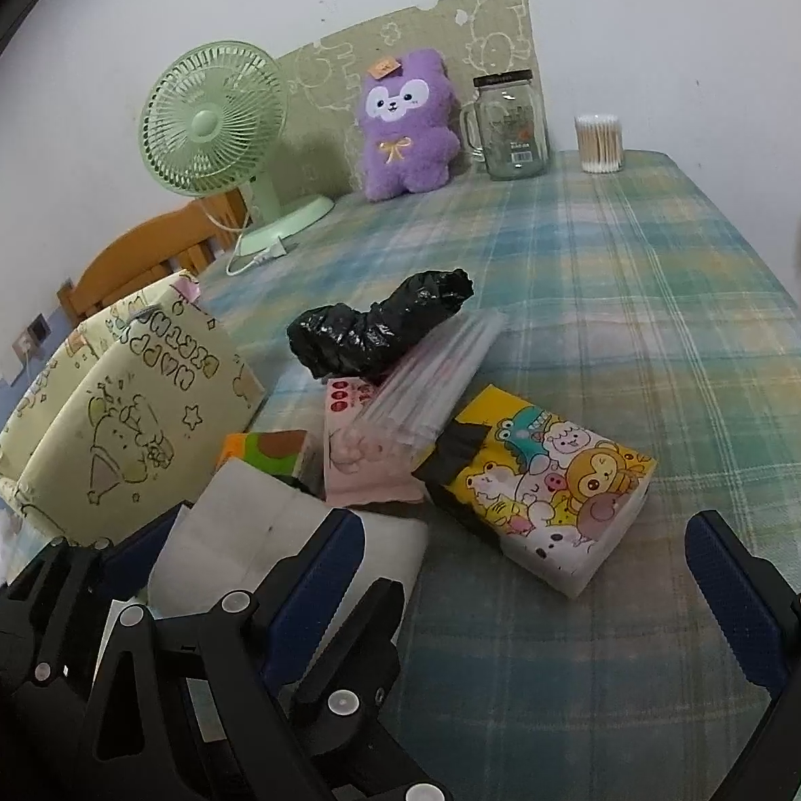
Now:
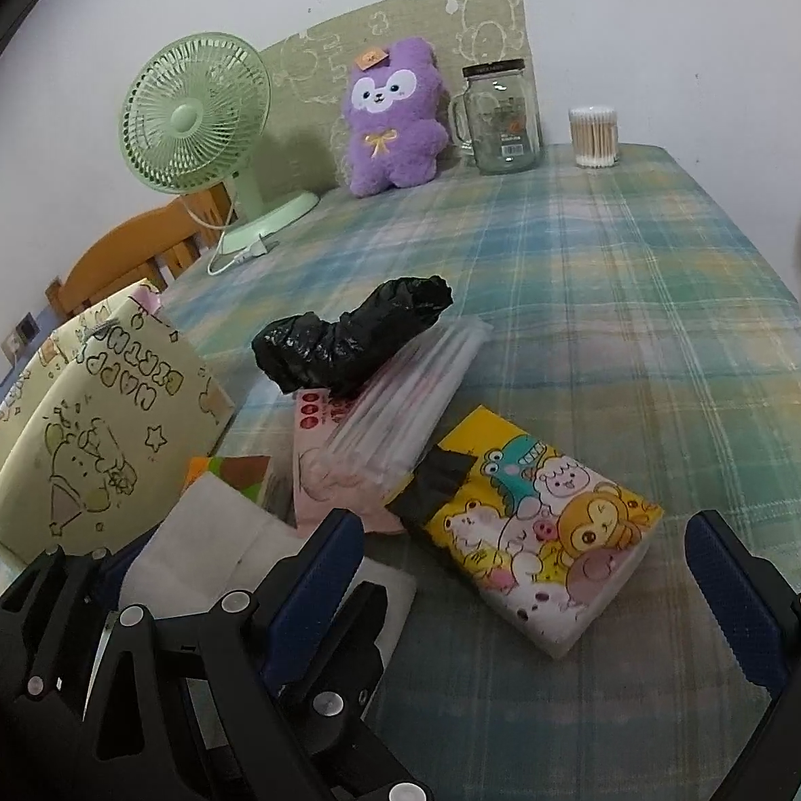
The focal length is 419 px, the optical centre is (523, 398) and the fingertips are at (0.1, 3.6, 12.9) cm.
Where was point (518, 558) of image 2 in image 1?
[533, 507]
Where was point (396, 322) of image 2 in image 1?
[423, 310]
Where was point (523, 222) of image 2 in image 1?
[533, 225]
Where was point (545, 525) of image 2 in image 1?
[555, 477]
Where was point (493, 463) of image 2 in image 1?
[506, 430]
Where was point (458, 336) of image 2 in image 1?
[477, 325]
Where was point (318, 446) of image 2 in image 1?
[346, 425]
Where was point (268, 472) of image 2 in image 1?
[305, 444]
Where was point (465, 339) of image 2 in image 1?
[484, 328]
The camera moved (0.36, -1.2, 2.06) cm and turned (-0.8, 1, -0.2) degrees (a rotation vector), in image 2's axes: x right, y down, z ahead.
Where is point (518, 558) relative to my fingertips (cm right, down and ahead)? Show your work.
In image 1: (533, 507)
Lens distortion: too large to triangulate
Depth: about 10.9 cm
Right of the camera: about -0.1 cm
Down from the camera: about 4.4 cm
Offset = (right, down, depth) - fingertips = (-0.1, 4.4, 10.9) - (0.1, 3.6, 12.9) = (-0.2, 0.8, -2.0) cm
Is that point where the fingertips would close? yes
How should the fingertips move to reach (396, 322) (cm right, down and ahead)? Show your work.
In image 1: (423, 310)
Lens distortion: too large to triangulate
Depth: about 17.1 cm
Right of the camera: about -5.4 cm
Down from the camera: about -3.2 cm
Offset = (right, down, depth) - fingertips = (-5.4, -3.2, 17.1) - (0.1, 3.6, 12.9) = (-5.5, -6.8, 4.2) cm
Is that point where the fingertips would close? no
